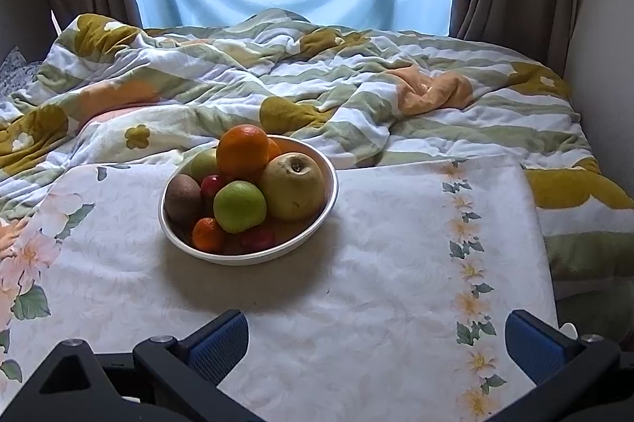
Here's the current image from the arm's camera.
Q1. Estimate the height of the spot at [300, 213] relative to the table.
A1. 0.027 meters

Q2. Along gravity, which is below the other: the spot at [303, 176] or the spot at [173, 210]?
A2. The spot at [173, 210]

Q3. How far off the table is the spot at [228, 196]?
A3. 0.062 meters

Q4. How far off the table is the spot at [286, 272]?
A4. 0.000 meters

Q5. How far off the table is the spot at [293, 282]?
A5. 0.000 meters

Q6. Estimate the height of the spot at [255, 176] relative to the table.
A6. 0.054 meters

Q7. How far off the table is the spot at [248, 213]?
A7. 0.049 meters

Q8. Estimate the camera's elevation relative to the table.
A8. 0.318 meters

